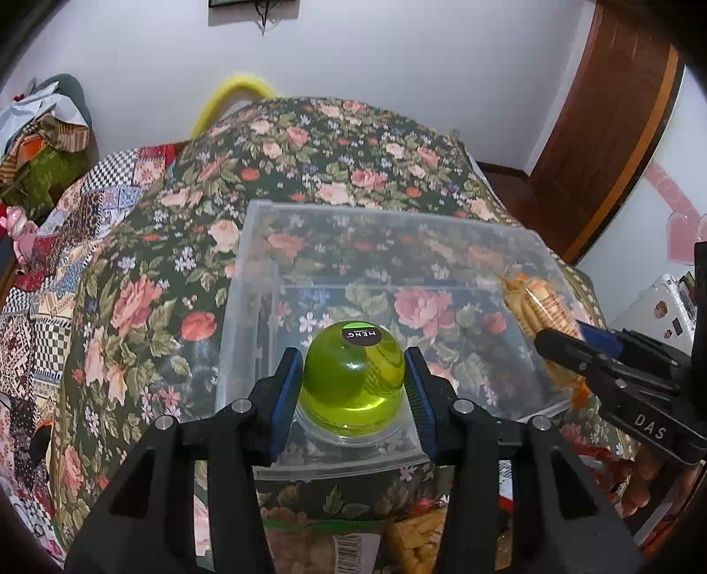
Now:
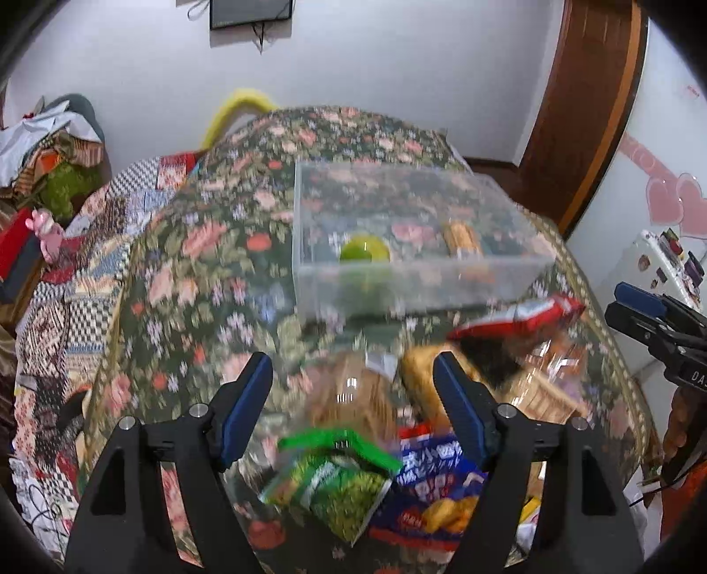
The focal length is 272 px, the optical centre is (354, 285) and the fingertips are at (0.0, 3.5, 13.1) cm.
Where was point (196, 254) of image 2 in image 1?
[125, 331]
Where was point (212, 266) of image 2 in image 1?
[141, 356]
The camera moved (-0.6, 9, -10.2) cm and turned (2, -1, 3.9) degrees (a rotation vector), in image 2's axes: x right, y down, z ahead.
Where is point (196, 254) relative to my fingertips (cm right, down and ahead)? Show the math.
Match in image 1: (125, 331)
Lens distortion: too large to triangulate
Depth by eye ≈ 26.7 cm
Right of the camera ≈ -17.7 cm
Down from the camera ≈ -3.4 cm
Offset = (right, down, depth) - fingertips = (-17.7, -3.4, 26.7) - (0.0, 3.5, 13.1) = (-17.7, -6.9, 13.6) cm
Would the fingertips close on that exact spot? no
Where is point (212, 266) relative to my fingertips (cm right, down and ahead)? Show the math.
Match in image 1: (141, 356)
Lens distortion: too large to triangulate
Depth by eye ≈ 25.8 cm
Right of the camera ≈ -14.9 cm
Down from the camera ≈ -1.9 cm
Offset = (right, down, depth) - fingertips = (-14.9, -1.9, 25.8) - (0.0, 3.5, 13.1) = (-14.9, -5.4, 12.7) cm
Would the fingertips close on that exact spot? no
